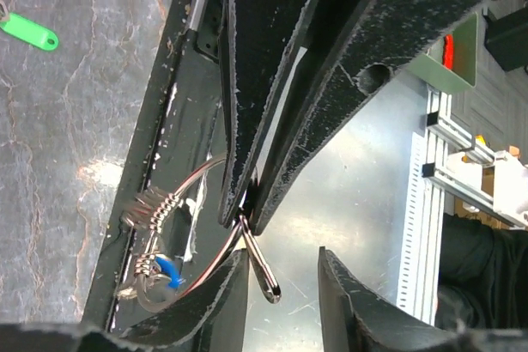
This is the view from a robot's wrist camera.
How far away is the green key seen at (20, 26) from the hand's fingertips?
38.1 cm

